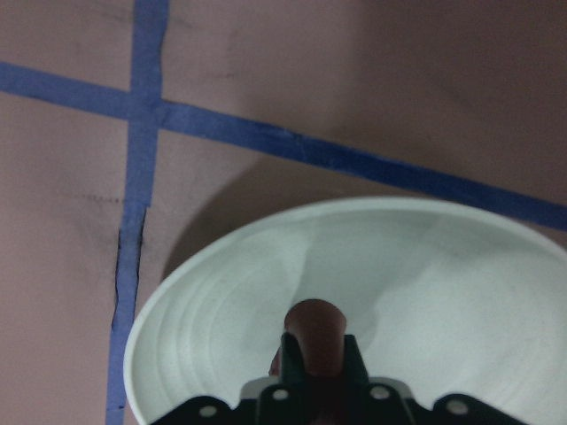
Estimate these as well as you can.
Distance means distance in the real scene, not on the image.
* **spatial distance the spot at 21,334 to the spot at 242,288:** 4 in
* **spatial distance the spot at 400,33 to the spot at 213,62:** 2 in
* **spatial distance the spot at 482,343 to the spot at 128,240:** 6 in
